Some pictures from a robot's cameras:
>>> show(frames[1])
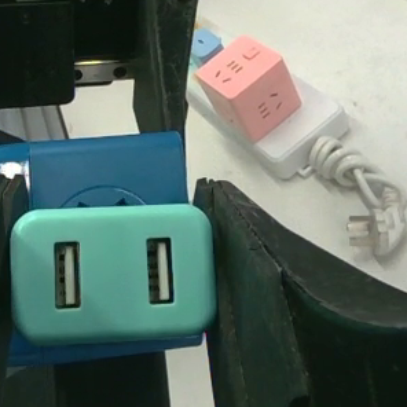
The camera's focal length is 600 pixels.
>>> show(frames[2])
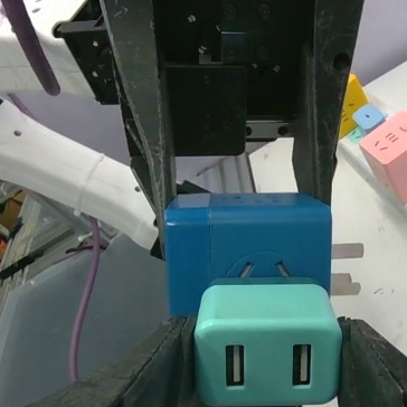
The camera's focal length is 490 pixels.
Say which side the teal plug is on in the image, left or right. Right
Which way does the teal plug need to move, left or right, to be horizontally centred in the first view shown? Right
